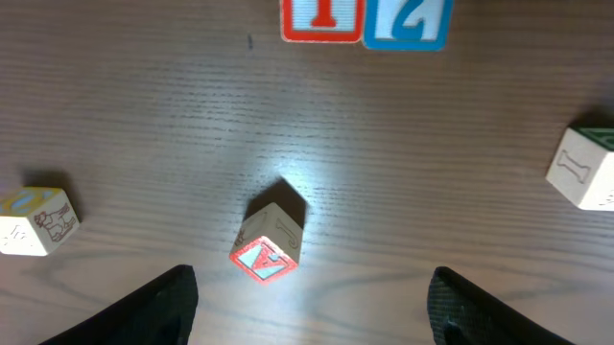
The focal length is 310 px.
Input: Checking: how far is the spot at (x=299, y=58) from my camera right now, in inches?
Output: 5.8
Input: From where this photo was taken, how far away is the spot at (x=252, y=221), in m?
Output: 0.189
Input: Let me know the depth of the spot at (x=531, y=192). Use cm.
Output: 17.4
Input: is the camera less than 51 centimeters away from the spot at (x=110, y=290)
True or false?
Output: true
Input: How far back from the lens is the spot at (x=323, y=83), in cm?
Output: 15.3
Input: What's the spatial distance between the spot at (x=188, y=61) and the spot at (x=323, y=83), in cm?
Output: 6.7
